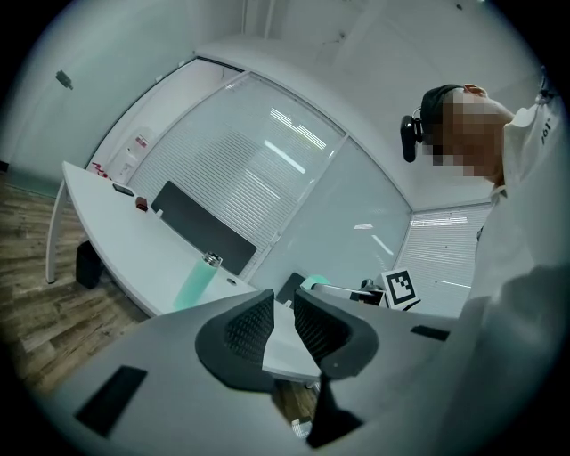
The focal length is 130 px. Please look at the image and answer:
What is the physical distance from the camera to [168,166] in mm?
782

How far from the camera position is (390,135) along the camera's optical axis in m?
1.262

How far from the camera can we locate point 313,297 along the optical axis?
92mm

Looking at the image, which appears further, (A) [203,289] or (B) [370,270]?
(B) [370,270]

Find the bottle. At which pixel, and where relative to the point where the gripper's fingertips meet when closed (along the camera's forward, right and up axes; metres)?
[193, 284], offset (0.210, -0.265, -0.112)

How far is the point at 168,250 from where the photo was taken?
0.538 meters

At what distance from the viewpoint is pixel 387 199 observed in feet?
4.053

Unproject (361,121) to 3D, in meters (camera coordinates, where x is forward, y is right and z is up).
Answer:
(1.196, 0.880, 1.211)

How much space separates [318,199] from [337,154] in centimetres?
51.5

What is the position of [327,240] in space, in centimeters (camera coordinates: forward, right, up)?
(104.2, 33.8, -11.1)

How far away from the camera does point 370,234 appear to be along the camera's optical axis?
115.1 cm

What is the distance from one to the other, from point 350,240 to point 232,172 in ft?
3.594

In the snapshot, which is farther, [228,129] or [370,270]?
[370,270]

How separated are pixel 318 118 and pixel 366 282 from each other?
1462 mm

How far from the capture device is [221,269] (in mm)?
806

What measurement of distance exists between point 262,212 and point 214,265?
2.093 feet

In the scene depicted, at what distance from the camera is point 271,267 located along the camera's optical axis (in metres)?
0.939
